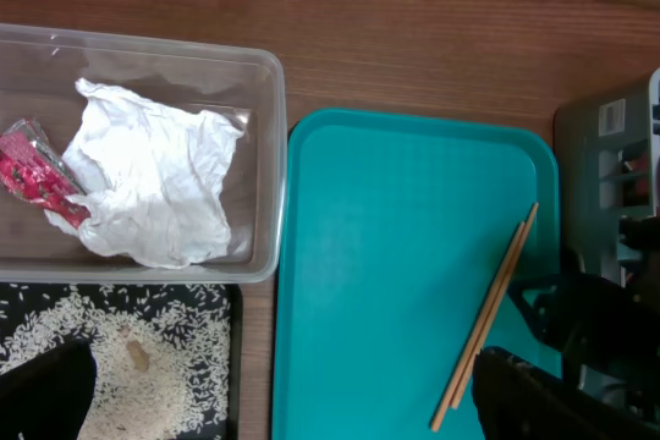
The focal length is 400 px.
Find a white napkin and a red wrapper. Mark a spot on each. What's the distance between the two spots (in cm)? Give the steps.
White napkin: at (147, 157), depth ≈ 37.3 cm
Red wrapper: at (20, 159), depth ≈ 34.3 cm
Difference across the image ≈ 10.1 cm
Depth difference = 37.3 − 34.3 = 3.0 cm
Distance = √(difference across the image² + depth difference²) = √(10.1² + 3.0²) = 10.5 cm
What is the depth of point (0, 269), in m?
0.292
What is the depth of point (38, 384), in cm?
7.4
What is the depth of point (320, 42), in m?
0.433
